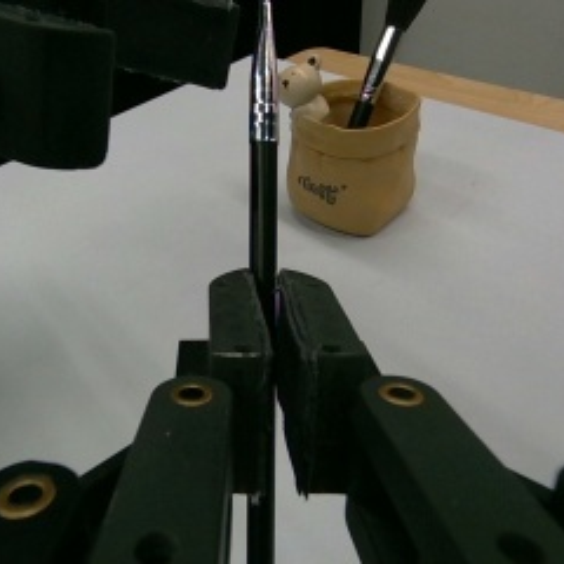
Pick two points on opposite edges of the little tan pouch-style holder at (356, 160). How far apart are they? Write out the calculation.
True size ≈ 7.7 cm
Edge pixels: (291, 152), (415, 162)
Size in pixels = sqrt((415 - 291)^2 + (162 - 152)^2) = 124 px
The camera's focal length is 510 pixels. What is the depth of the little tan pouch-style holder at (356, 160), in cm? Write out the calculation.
Depth = focal length * true size / size in pixels = 510 * 7.7 / 124 = 31.7 cm
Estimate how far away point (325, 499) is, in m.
0.213
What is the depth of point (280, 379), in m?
0.088
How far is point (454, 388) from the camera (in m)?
0.241
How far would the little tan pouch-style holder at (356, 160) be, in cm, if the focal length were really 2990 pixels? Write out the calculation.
Depth = focal length * true size / size in pixels = 2990 * 7.7 / 124 = 185.7 cm
